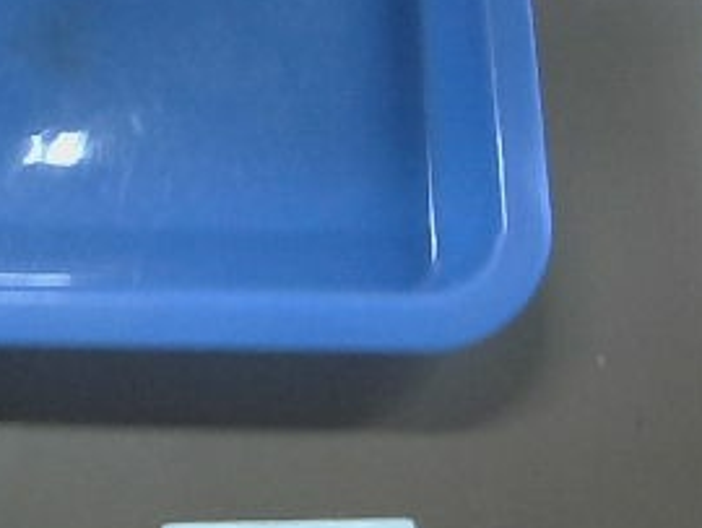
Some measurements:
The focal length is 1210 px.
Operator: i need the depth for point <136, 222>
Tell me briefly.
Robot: Close to 13.5 inches.
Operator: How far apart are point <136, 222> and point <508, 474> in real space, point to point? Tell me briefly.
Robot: roughly 4.9 inches
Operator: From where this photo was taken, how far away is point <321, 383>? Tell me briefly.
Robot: Maybe 13.2 inches.
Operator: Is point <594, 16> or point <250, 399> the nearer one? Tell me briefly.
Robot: Looks like point <250, 399>.
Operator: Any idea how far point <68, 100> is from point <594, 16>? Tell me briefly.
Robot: Just about 6.5 inches.
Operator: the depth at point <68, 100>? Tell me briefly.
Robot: 13.8 inches, roughly.
